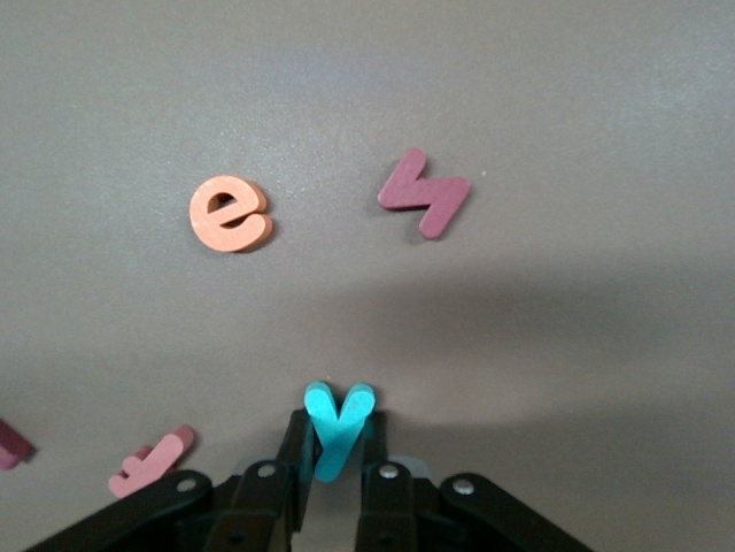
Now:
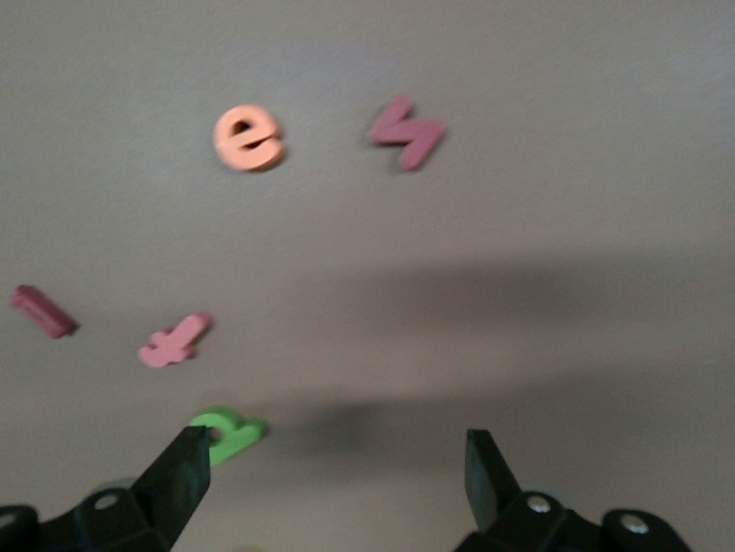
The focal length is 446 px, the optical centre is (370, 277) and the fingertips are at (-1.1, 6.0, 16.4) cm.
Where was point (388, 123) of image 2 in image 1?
[401, 184]
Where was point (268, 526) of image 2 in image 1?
out of view
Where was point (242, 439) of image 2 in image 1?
out of view
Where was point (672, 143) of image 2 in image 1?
out of view
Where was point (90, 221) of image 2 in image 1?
[48, 322]
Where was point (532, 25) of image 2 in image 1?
[569, 51]
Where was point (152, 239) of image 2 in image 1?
[122, 339]
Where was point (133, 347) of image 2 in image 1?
[104, 475]
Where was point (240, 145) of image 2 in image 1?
[221, 222]
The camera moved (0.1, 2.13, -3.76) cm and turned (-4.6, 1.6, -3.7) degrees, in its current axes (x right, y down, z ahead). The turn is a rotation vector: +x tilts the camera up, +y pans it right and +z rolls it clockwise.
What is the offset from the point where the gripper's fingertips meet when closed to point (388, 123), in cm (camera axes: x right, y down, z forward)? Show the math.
Match in image 1: (401, 184)
Lens distortion: small
Without the rotation = (401, 184) rotated by (4.6, -1.6, 3.7) degrees = (396, 148)
Disparity in y = 148 - 123 = 25 px
Pixels from centre = 148 - 277 = -129 px
Depth = (focal length · move down - pixels from centre · move ahead) / disparity = (446 · 2.13 - (-129) · (-3.76)) / 25 = (949.98 - 485.04) / 25 = 464.94 / 25 = 18.6 cm
Right of the camera = (x - centre x) · depth / focal length = (388 - 370) · 18.6 / 446 = 0.8 cm
Down from the camera = (y - centre y) · depth / focal length = (123 - 277) · 18.6 / 446 = -6.4 cm
From the fingertips = (right, down, depth) - fingertips = (0.8, -6.4, 18.6) - (-1.1, 6.0, 16.4) = (1.9, -12.4, 2.2) cm
Between the fingers? no
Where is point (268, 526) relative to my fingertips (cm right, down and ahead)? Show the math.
Match in image 1: out of view, so can't triangulate
Depth ≈ 22.1 cm
Right of the camera = (x - centre x) · depth / focal length = (268 - 370) · 22.1 / 446 = -5.1 cm
Down from the camera = (y - centre y) · depth / focal length = (526 - 277) · 22.1 / 446 = 12.3 cm
From the fingertips = (right, down, depth) - fingertips = (-5.1, 12.3, 22.1) - (-1.1, 6.0, 16.4) = (-4.0, 6.3, 5.7) cm
Between the fingers? no
